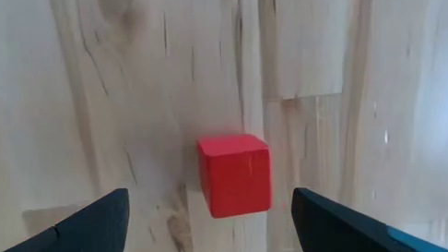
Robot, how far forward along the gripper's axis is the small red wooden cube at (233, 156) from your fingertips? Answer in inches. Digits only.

1.0

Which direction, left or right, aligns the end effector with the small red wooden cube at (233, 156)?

right

